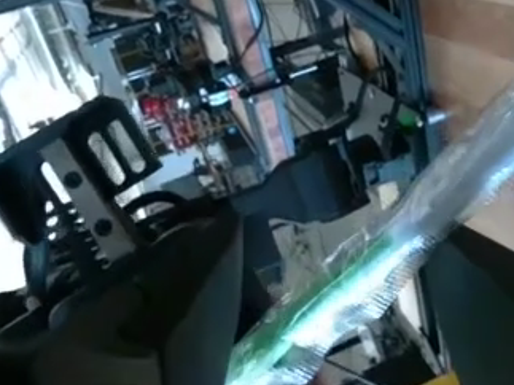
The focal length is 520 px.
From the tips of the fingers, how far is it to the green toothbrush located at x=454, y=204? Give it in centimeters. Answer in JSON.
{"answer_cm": 2.6}
